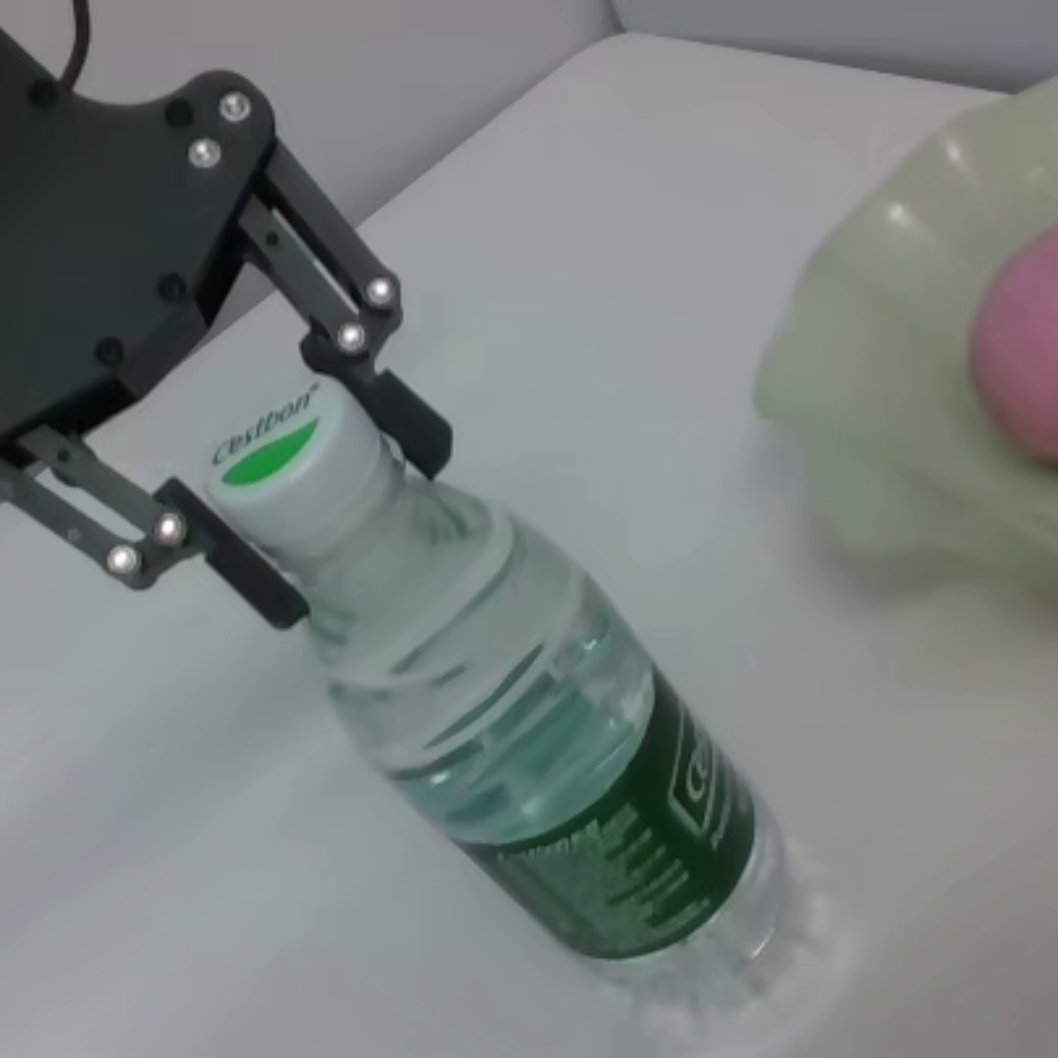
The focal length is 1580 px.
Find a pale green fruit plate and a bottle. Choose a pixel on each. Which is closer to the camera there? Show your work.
Pale green fruit plate: pixel (862, 381), depth ≈ 45.3 cm
Bottle: pixel (491, 682), depth ≈ 29.2 cm
Compare the depths: 29.2 < 45.3
Closer: bottle
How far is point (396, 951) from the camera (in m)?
0.44
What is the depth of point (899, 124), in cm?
61.3
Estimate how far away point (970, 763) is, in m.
0.39
